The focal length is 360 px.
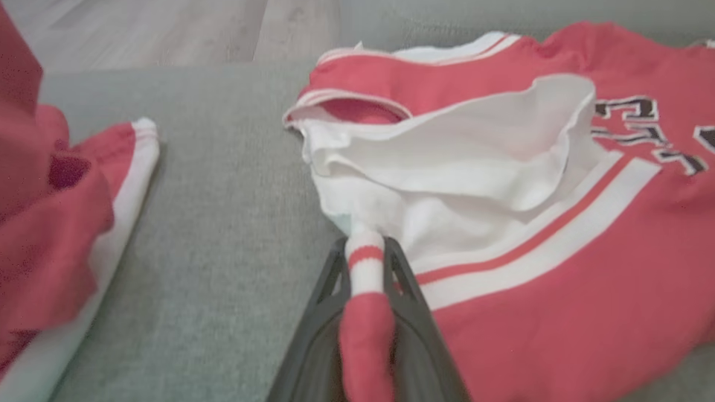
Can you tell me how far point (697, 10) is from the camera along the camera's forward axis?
456 mm

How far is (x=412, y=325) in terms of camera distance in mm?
72

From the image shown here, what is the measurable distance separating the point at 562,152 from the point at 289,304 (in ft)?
0.383

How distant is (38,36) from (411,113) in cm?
150.8

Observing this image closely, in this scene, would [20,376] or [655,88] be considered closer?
[20,376]

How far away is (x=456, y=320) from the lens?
0.341 ft

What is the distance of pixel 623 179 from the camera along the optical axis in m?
0.136

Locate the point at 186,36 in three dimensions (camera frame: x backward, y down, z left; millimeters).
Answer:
(-1168, -517, 539)

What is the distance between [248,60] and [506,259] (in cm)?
109.0

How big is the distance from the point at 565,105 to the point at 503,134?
2.8 centimetres

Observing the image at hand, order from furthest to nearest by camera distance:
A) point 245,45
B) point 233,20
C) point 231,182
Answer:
1. point 233,20
2. point 245,45
3. point 231,182

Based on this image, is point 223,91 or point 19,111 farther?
point 223,91

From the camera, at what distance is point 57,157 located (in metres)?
0.109

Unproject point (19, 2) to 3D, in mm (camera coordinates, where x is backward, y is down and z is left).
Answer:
(-1395, -771, 1309)

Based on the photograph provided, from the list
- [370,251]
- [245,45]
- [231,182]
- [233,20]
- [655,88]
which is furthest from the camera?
[233,20]

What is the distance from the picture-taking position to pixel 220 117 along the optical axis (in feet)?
0.671

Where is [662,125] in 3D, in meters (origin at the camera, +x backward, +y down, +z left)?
(-0.190, -0.041, -0.165)

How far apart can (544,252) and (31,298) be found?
0.500 feet

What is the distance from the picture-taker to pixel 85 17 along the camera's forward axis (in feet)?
4.180

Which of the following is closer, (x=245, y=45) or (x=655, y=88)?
(x=655, y=88)

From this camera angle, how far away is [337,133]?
0.455 feet

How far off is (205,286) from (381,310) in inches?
3.04

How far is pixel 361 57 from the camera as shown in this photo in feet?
0.759
